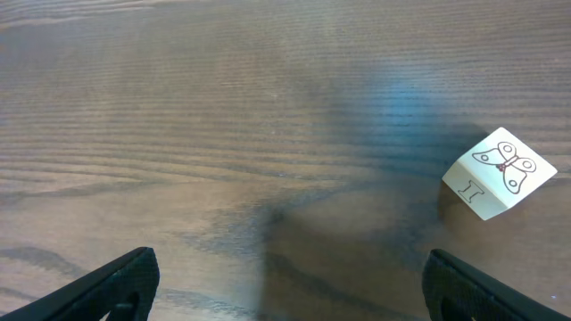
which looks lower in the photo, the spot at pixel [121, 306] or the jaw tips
The spot at pixel [121, 306] is lower in the photo.
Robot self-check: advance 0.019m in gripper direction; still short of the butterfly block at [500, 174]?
Yep.
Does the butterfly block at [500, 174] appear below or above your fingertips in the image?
The butterfly block at [500, 174] appears above the fingertips in the image.
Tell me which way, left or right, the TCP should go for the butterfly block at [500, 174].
Right, no doubt.
